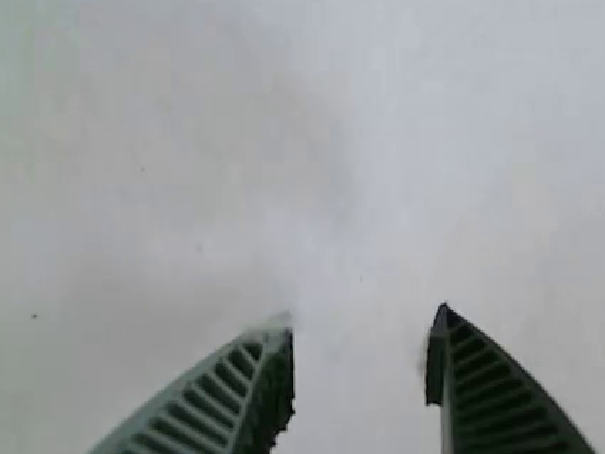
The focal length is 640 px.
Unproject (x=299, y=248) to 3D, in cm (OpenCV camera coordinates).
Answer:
(-0.1, 0.5, 15.4)

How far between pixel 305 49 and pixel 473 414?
0.094 m

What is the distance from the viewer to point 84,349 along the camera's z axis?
15.1 cm

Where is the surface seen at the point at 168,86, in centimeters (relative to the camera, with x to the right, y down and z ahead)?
(-3.1, -3.2, 14.9)

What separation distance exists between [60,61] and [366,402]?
0.107 meters

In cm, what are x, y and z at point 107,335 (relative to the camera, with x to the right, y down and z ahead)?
(-4.5, 2.5, 15.2)

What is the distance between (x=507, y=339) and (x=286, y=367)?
0.066 m

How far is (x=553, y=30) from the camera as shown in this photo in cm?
15.6

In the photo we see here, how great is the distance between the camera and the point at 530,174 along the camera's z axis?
0.158 metres

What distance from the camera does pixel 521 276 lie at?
16.0 centimetres

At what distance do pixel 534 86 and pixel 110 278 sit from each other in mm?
112

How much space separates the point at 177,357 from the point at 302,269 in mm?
36

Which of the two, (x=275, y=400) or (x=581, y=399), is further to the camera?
(x=581, y=399)

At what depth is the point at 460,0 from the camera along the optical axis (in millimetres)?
154

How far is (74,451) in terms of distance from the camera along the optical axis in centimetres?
15.4

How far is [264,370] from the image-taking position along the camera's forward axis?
0.369 ft

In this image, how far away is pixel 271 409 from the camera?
0.116m

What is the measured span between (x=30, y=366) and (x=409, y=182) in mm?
98

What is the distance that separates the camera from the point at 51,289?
15.0 cm
